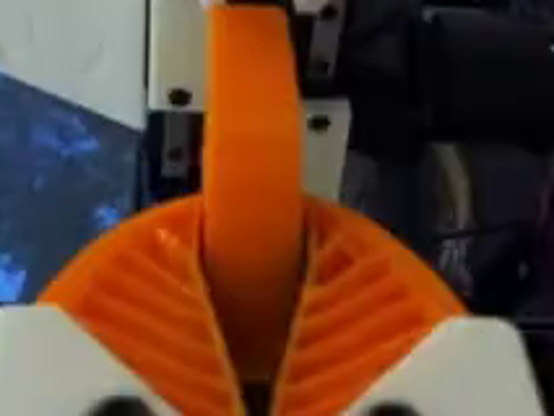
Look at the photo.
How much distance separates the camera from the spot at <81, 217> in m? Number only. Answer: 2.63
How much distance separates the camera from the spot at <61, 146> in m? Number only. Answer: 2.69
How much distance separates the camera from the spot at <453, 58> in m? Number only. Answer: 0.43
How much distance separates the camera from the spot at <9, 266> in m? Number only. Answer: 2.57
